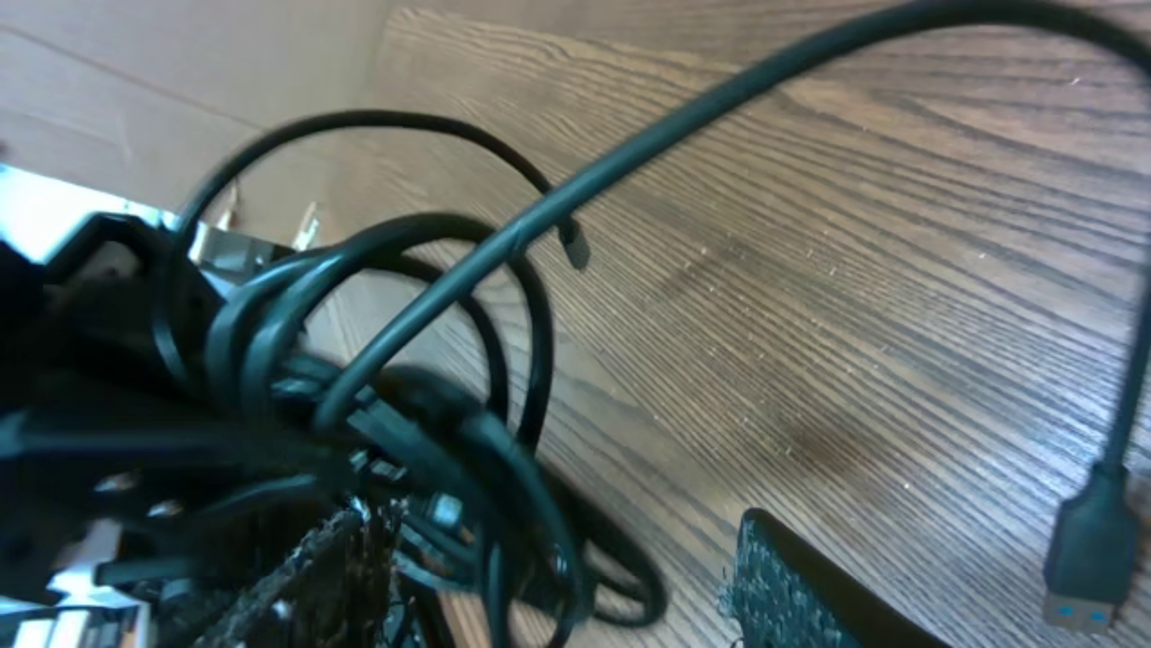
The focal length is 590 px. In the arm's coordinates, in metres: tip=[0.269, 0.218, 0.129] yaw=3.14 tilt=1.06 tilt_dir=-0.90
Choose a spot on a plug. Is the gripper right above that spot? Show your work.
Plug: at (1088, 569)
Spot straight below the gripper: (900, 526)
Gap right in the image: about 0.045 m
Gap up in the image: about -0.009 m
Image right, in the arm's axes = (cos(yaw), sin(yaw)) = (cos(3.14), sin(3.14)) = (-1.000, 0.002)
Image up, in the arm's axes = (-sin(yaw), cos(yaw)) = (-0.002, -1.000)
Move = gap right * image right + gap up * image up = 0.045 * (-1.000, 0.002) + (-0.009) * (-0.002, -1.000) = (-0.045, 0.009) m
Goal = tip + move = (0.269, 0.218) + (-0.045, 0.009) = (0.224, 0.227) m
Length of the move = sqrt((-0.045)^2 + 0.009^2) = 0.046 m
Lined up (within 0.02 m)? 0.046 >= 0.02, so no
